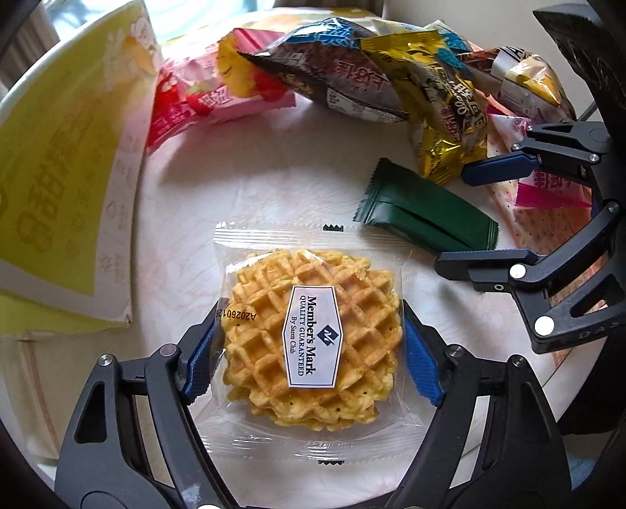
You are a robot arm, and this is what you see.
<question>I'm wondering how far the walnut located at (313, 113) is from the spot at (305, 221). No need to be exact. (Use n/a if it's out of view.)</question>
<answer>n/a</answer>
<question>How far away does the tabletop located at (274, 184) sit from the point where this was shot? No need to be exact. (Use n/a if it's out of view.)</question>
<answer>14 centimeters.</answer>
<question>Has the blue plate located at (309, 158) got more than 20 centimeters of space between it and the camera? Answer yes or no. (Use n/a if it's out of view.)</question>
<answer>n/a</answer>
